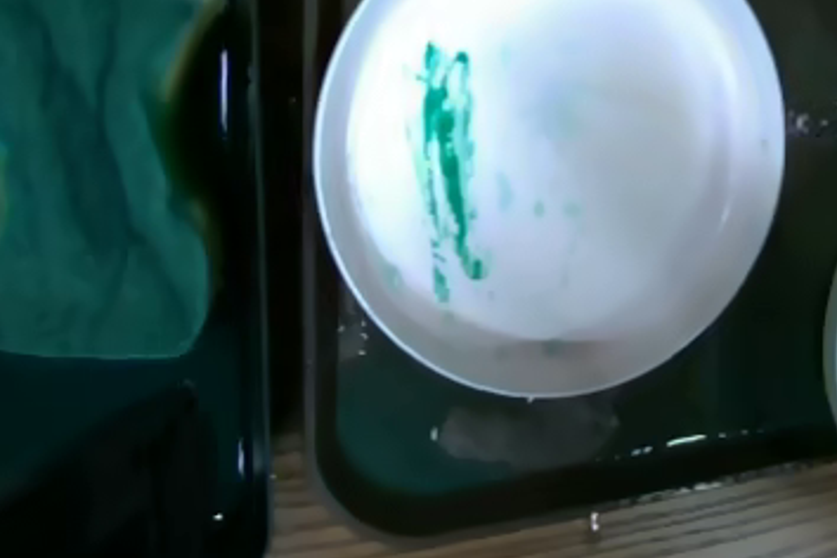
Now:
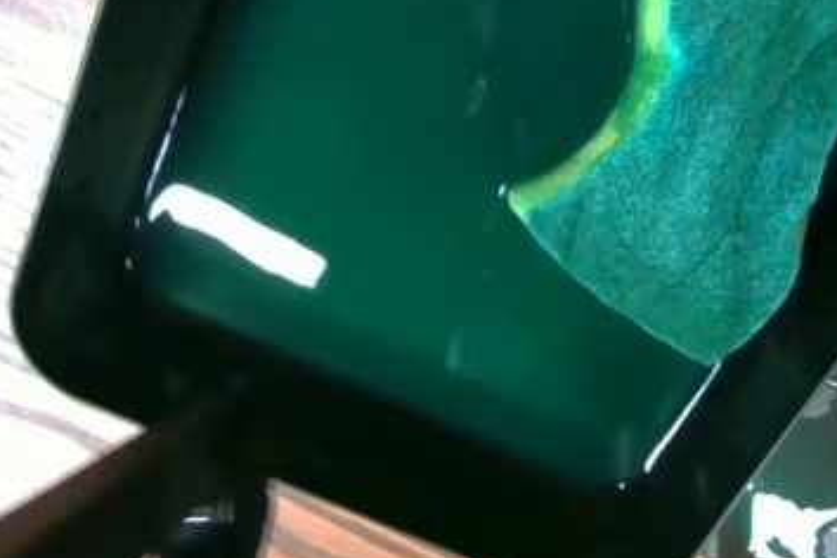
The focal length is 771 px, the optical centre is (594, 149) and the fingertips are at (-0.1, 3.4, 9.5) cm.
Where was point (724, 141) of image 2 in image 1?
[58, 184]
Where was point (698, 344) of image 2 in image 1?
[161, 344]
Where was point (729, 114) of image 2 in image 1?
[46, 161]
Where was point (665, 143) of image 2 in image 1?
[22, 209]
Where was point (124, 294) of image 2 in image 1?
out of view
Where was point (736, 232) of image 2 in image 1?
[137, 242]
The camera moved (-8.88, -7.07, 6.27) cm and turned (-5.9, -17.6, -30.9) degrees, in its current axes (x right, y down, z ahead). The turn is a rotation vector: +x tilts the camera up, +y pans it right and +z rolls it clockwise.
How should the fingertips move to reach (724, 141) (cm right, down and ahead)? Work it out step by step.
Match in image 1: (58, 184)
Lens distortion: small
Corrected for the turn = (58, 184) rotated by (5.9, 17.6, 30.9) degrees = (409, -80)
Disparity in x = 409 - 724 = -315 px
Pixels from centre = 409 - 594 = -185 px
Depth = (focal length * move right - pixels from centre * move ahead) / disparity = (771 * (-8.88) - (-185) * 6.27) / (-315) = (-6846.48 - (-1159.95)) / (-315) = -5686.53 / (-315) = 18.1 cm
Right of the camera = (x - centre x) * depth / focal length = (724 - 594) * 18.1 / 771 = 3.1 cm
Down from the camera = (y - centre y) * depth / focal length = (141 - 149) * 18.1 / 771 = -0.2 cm
Offset = (right, down, depth) - fingertips = (3.1, -0.2, 18.1) - (-0.1, 3.4, 9.5) = (3.2, -3.6, 8.6) cm
Between the fingers? no
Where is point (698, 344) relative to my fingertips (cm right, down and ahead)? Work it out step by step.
Match in image 1: (161, 344)
Lens distortion: small
Corrected for the turn = (161, 344) rotated by (5.9, 17.6, 30.9) degrees = (414, 87)
Disparity in x = 414 - 698 = -284 px
Pixels from centre = 414 - 594 = -180 px
Depth = (focal length * move right - pixels from centre * move ahead) / disparity = (771 * (-8.88) - (-180) * 6.27) / (-284) = (-6846.48 - (-1128.6)) / (-284) = -5717.88 / (-284) = 20.1 cm
Right of the camera = (x - centre x) * depth / focal length = (698 - 594) * 20.1 / 771 = 2.7 cm
Down from the camera = (y - centre y) * depth / focal length = (344 - 149) * 20.1 / 771 = 5.1 cm
Offset = (right, down, depth) - fingertips = (2.7, 5.1, 20.1) - (-0.1, 3.4, 9.5) = (2.8, 1.7, 10.6) cm
Between the fingers? no
